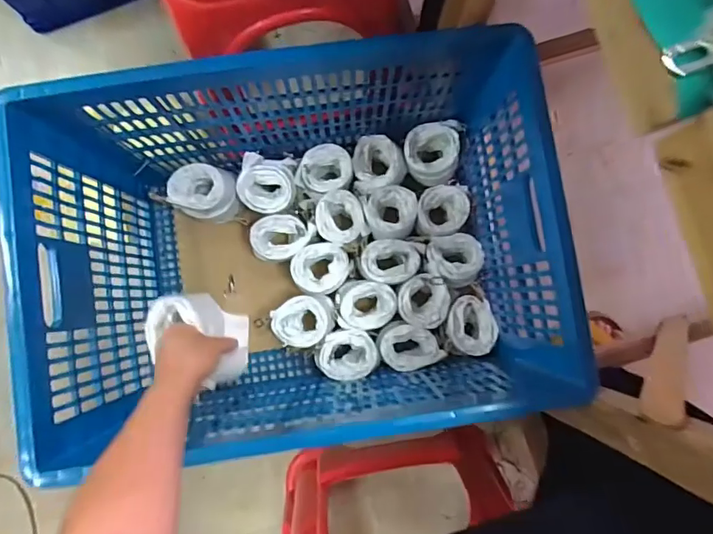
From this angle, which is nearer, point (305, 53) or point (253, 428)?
point (253, 428)

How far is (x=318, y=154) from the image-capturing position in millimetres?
871

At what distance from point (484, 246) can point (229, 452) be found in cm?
55.6

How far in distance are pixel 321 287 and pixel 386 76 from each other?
0.371m

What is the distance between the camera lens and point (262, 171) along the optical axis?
2.737ft

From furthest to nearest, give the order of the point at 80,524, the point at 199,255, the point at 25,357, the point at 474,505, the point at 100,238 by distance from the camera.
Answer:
the point at 199,255, the point at 100,238, the point at 474,505, the point at 25,357, the point at 80,524

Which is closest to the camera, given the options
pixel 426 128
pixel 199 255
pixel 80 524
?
pixel 80 524

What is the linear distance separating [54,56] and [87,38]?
0.080 meters

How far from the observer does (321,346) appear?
2.773 ft

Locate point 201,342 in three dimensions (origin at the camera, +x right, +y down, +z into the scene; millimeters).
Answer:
(-181, 88, 549)

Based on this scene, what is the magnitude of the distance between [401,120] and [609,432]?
1.862 ft

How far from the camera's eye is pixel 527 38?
1.880ft

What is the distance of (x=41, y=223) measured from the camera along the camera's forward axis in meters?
0.597

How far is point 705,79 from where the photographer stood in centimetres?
26.4

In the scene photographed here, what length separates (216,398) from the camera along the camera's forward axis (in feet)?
2.774

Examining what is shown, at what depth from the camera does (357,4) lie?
24.35 inches

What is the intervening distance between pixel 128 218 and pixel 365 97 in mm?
511

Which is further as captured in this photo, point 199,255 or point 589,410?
point 199,255

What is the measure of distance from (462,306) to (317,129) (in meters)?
0.409

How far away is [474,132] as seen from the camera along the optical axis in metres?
0.811

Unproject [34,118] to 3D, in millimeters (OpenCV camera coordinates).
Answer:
(-407, -189, 591)

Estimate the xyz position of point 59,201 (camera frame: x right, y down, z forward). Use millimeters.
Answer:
(-414, -92, 651)

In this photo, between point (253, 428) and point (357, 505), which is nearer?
point (253, 428)
